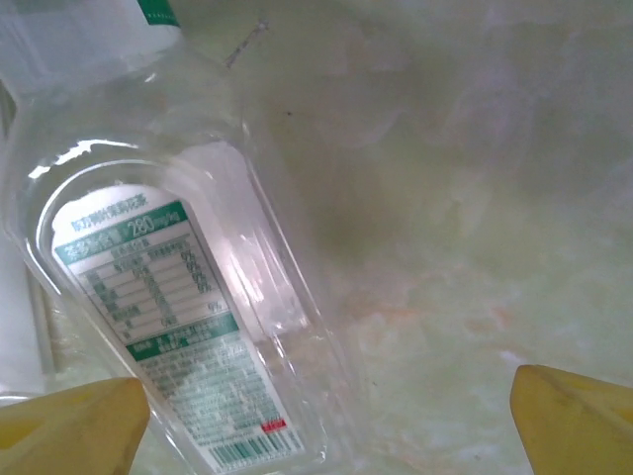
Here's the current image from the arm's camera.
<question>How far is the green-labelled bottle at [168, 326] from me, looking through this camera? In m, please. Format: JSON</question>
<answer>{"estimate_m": 0.083}</answer>
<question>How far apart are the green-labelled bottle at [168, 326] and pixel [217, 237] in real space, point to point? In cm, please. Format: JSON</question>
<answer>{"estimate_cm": 2.2}</answer>
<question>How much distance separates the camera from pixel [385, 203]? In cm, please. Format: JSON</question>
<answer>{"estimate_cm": 14.0}</answer>
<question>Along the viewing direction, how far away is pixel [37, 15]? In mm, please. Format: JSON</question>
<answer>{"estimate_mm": 77}</answer>
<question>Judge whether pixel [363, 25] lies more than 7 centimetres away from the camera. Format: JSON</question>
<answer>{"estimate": true}</answer>
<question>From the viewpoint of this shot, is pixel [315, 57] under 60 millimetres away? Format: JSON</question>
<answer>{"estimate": false}</answer>
